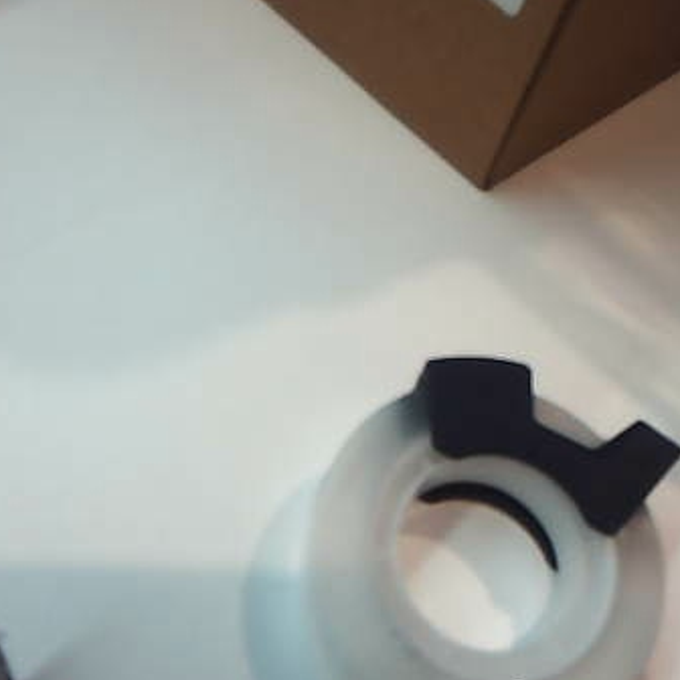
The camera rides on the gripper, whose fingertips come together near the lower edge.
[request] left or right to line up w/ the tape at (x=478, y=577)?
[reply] right
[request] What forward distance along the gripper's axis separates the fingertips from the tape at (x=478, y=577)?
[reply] approximately 3.4 cm
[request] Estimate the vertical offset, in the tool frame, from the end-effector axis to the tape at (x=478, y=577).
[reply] down 2.1 cm
